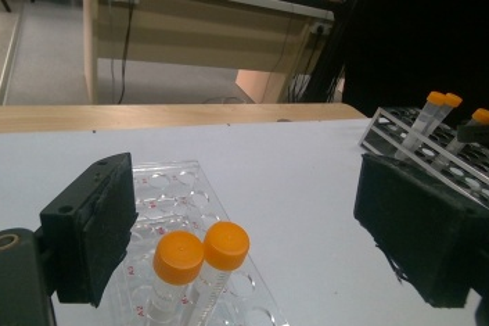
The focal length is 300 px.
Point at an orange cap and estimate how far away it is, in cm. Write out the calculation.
Position in the image: (179, 255)
Endpoints: (170, 282), (187, 232)
Size in the image = √((187 - 170)² + (282 - 232)²) = 53 px
Real size ≈ 2.2 cm
Distance = focal length × real size / size in the image = 300 × 2.2 / 53 = 12.5 cm
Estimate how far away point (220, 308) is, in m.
0.167
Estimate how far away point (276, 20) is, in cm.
158.0
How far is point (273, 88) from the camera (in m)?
1.993
